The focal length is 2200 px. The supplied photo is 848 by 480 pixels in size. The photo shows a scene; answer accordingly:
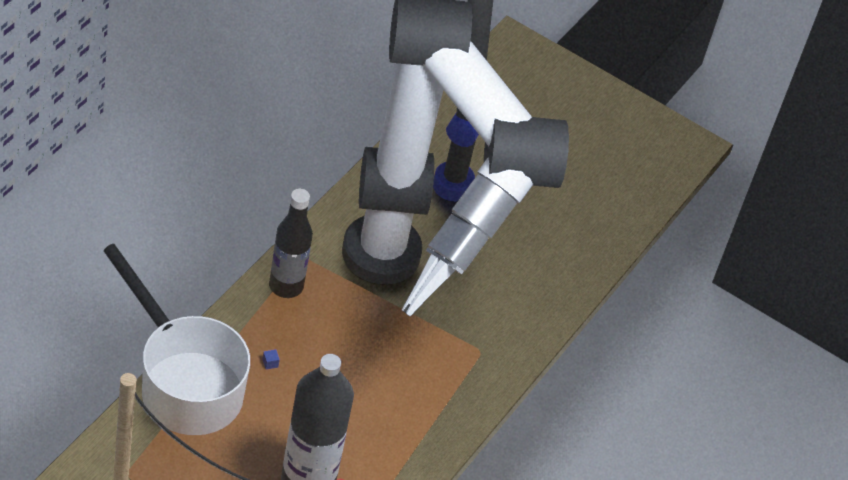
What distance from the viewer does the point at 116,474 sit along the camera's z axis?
10.887 ft

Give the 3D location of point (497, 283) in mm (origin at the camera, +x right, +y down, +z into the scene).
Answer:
(128, 76, 3820)

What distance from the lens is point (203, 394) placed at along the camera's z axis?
11.710 ft

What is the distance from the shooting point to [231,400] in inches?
137.34

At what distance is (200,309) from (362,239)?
111.3cm

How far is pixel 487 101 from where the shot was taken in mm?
3320

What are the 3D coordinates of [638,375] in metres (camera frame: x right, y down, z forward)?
(0.475, 0.300, 4.868)

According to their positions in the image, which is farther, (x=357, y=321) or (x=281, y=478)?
(x=357, y=321)

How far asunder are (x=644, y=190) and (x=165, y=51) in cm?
168.1

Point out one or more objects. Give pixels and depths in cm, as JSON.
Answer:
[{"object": "cube", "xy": [270, 359], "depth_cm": 361.3}, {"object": "pot", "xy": [188, 365], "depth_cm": 360.2}]

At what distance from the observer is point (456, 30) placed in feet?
10.89

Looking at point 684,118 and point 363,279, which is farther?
point 684,118

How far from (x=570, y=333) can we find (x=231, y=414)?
623 mm

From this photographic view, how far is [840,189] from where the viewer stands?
4669mm

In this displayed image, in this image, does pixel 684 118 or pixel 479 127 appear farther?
pixel 684 118

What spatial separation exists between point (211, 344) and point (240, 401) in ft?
0.40

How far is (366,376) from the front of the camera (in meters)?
3.65

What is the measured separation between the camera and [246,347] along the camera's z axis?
11.579 ft
